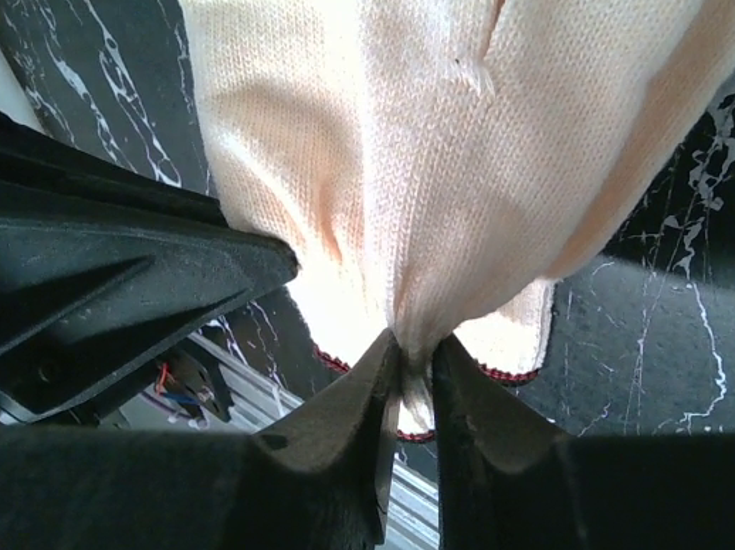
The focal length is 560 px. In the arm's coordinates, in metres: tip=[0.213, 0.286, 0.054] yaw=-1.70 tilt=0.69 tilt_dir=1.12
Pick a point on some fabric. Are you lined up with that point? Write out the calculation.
Fabric: at (441, 104)
Spot straight below the gripper: (499, 267)
Error right in the image ~ 0.006 m (measured in the arm's xy plane; from this camera angle, the point appears left of the landing spot)
Error up in the image ~ 0.066 m
Image right, in the arm's axes = (cos(yaw), sin(yaw)) = (cos(-1.70), sin(-1.70)) = (-0.129, -0.992)
Image up, in the arm's axes = (-sin(yaw), cos(yaw)) = (0.992, -0.129)
Move = error right * image right + error up * image up = 0.006 * (-0.129, -0.992) + 0.066 * (0.992, -0.129) = (0.065, -0.014) m
New position = tip + move = (0.213, 0.286) + (0.065, -0.014) = (0.278, 0.272) m
Length of the move = sqrt(0.065**2 + (-0.014)**2) = 0.066 m
Lined up (within 0.02 m)? 0.066 >= 0.02, so no
